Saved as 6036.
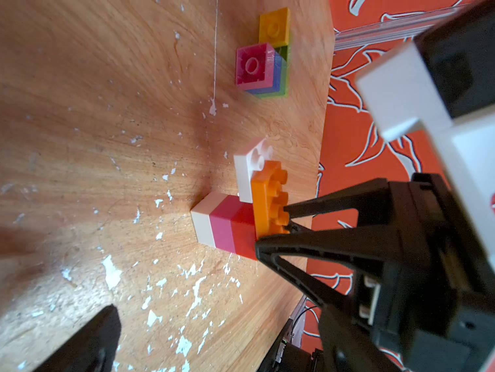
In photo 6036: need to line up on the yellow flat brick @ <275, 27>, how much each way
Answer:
6.1 centimetres right; 12.7 centimetres up.
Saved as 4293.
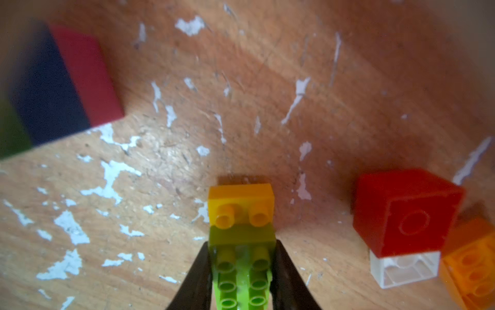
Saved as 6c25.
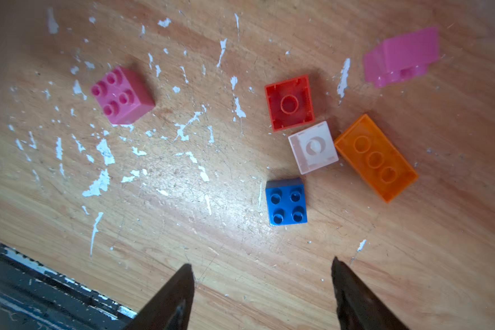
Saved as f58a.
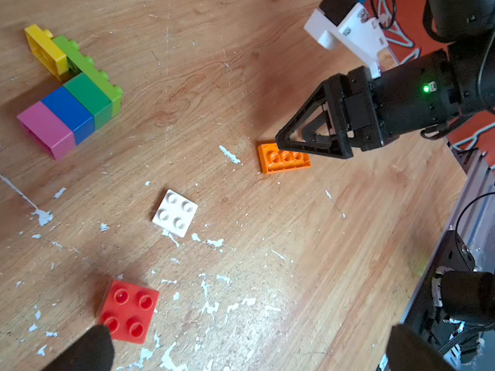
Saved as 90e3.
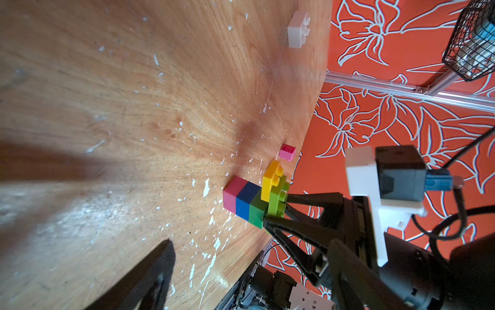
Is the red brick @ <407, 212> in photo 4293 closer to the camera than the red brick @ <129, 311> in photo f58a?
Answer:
Yes.
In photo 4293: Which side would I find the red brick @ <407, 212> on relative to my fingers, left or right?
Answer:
Right.
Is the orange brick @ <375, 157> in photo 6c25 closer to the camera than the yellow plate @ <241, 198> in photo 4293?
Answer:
No.
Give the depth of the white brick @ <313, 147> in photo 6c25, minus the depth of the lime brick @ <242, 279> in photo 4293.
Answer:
6.6 centimetres.
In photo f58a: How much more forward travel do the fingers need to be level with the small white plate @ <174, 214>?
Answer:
15.6 centimetres.
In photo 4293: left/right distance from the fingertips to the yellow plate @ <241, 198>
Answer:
0.1 centimetres left.
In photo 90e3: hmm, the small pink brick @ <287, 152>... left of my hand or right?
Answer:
Right.
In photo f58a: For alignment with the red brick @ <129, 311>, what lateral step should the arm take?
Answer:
7.8 centimetres left.
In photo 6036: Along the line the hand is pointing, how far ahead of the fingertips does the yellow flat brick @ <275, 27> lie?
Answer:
22.2 centimetres.
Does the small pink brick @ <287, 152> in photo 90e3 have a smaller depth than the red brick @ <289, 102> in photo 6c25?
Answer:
No.
